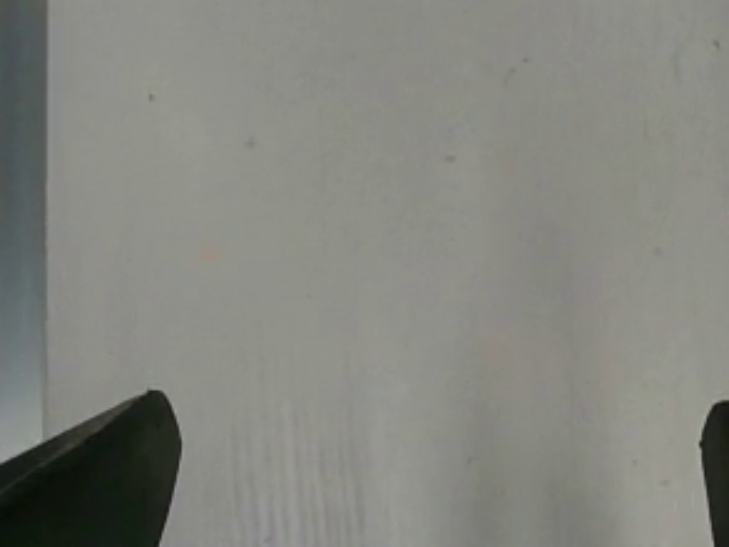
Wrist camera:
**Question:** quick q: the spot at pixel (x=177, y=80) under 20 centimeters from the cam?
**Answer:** No.

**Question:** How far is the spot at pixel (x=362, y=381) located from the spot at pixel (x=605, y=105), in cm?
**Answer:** Approximately 11.7 centimeters.

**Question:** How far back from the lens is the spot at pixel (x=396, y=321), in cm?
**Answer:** Approximately 30.5 centimeters.

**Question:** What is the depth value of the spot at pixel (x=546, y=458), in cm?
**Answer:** Approximately 28.8 centimeters.

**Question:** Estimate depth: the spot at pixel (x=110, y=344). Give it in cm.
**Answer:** Approximately 32.1 centimeters.

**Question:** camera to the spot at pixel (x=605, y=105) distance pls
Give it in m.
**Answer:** Approximately 0.308 meters.

